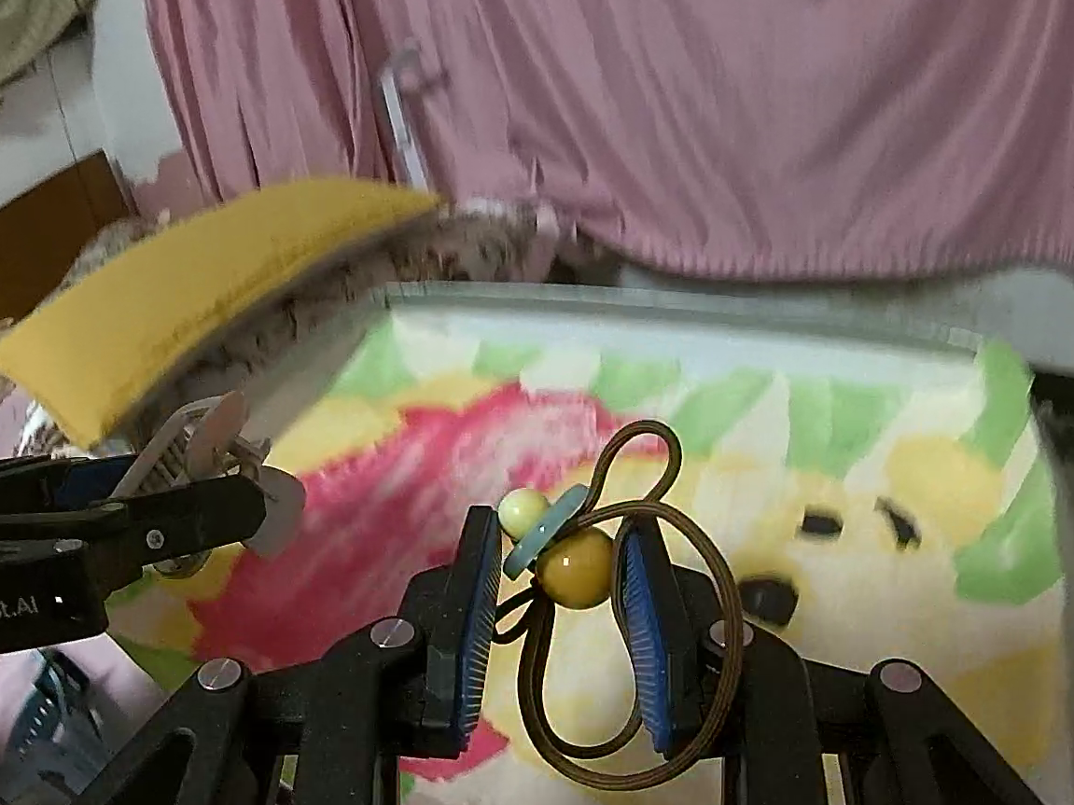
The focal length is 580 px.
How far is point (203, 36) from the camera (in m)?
1.241
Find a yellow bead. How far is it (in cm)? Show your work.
Position in the image: (577, 568)
Edges: (544, 590), (613, 555)
Size in pixels = √((613 - 544)² + (590 - 555)²) = 77 px
True size ≈ 1.5 cm
Depth = focal length · true size / size in pixels = 580 · 1.5 / 77 = 11.3 cm
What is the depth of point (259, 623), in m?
0.175
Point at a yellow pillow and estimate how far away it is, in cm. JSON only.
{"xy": [100, 345], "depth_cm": 42.8}
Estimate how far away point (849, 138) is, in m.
0.916
